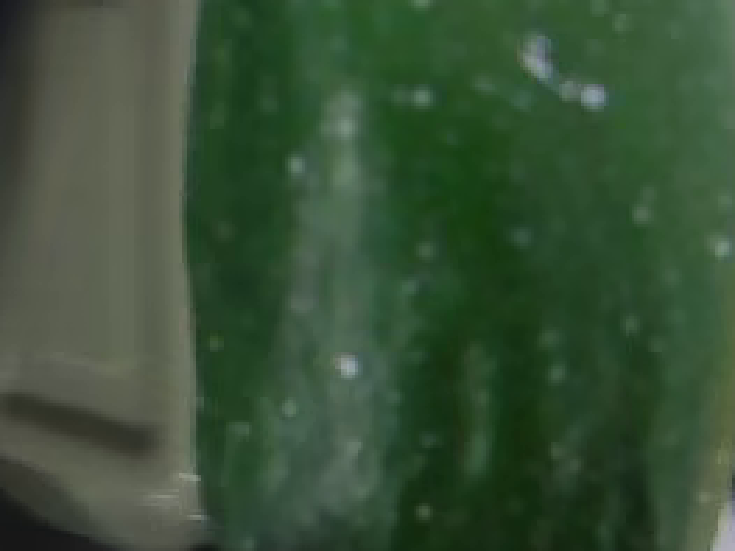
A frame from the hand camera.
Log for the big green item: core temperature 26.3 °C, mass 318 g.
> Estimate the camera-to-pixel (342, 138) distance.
8.6 cm
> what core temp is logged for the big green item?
26.3 °C
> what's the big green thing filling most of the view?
looks like a cucumber or zucchini
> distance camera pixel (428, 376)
8.6 cm
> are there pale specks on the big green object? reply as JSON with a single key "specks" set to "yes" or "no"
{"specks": "yes"}
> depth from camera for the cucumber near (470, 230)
8.5 cm
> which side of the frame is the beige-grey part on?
the left side
